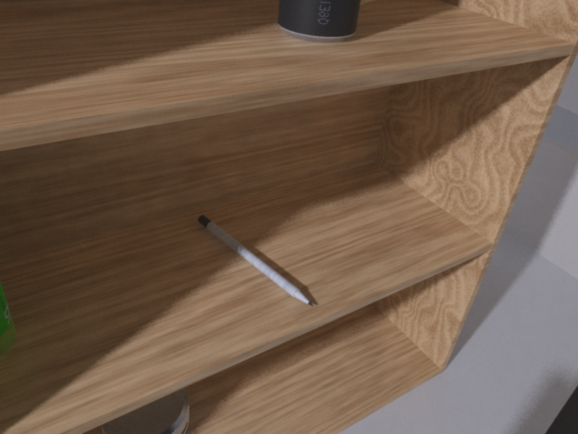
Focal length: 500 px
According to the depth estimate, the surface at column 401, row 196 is 549 millimeters from the camera.
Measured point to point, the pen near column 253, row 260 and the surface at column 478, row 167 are 237 millimeters apart.
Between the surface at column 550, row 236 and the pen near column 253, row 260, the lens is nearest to the pen near column 253, row 260.
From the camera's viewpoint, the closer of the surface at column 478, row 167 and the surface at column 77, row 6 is the surface at column 77, row 6.
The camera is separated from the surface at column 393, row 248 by 471 millimeters.
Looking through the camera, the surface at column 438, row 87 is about 498 millimeters away.
